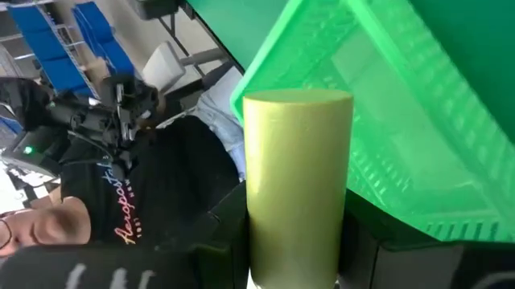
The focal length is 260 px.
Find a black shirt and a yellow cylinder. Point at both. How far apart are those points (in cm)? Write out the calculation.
Black shirt: at (121, 209), depth ~ 57.1 cm
Yellow cylinder: at (298, 185), depth ~ 6.9 cm
Gap in the image plane ~ 34.3 cm
Depth gap = 57.1 - 6.9 = 50.2 cm
Straight-line distance = sqrt(gap in the image plane**2 + depth gap**2) = sqrt(34.3**2 + 50.2**2) = 60.8 cm
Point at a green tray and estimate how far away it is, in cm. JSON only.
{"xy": [402, 120], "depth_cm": 15.5}
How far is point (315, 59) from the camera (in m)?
0.166
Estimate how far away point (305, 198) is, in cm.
7.0
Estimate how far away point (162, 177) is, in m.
0.634
